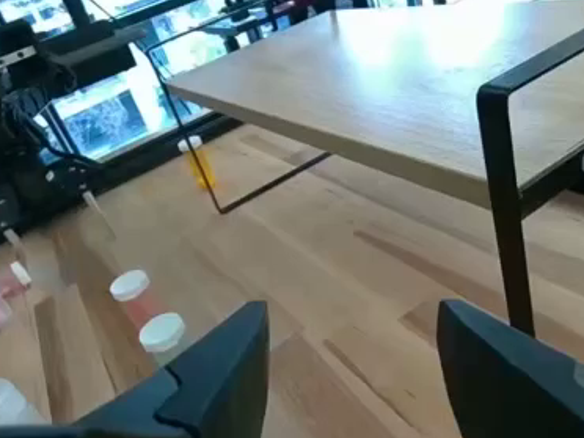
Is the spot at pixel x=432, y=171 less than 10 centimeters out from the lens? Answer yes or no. No
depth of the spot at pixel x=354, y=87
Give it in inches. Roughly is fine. 12 inches
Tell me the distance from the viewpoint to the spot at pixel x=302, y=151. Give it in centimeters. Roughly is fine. 63 centimeters
